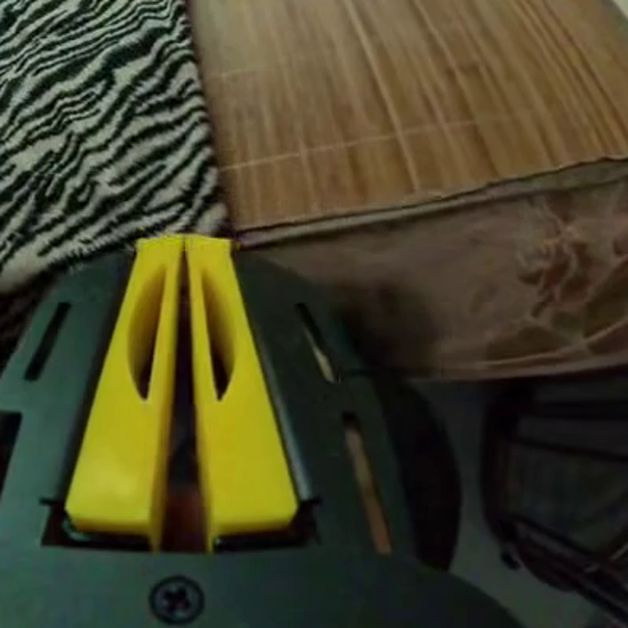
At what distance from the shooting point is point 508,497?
647 millimetres

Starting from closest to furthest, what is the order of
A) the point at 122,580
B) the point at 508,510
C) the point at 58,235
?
1. the point at 122,580
2. the point at 58,235
3. the point at 508,510

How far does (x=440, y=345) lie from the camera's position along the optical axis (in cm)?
26.5

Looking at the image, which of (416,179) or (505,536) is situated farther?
(505,536)

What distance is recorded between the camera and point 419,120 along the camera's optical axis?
21.6 cm

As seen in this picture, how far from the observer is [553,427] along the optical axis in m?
0.53

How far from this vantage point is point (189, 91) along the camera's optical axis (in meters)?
0.22

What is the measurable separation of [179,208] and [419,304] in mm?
135

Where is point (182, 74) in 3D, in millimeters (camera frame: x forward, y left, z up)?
(221, 70, 138)

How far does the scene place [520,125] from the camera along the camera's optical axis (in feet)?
0.69

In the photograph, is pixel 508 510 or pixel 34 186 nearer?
pixel 34 186

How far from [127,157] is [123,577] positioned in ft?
0.72

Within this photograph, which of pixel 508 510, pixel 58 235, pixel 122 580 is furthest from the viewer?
pixel 508 510

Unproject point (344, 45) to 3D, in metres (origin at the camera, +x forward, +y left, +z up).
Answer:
(0.231, -0.025, 0.153)

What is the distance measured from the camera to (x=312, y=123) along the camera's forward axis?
0.725 ft

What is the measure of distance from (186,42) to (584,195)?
0.24m

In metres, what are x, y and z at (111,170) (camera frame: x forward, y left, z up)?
(0.210, 0.107, 0.077)

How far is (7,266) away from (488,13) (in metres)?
0.32

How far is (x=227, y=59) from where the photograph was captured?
23.4cm

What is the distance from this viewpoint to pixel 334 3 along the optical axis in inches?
9.42

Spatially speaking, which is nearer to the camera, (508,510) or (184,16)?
(184,16)

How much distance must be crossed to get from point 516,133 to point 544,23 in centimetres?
9.4

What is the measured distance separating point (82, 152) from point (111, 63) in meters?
0.07
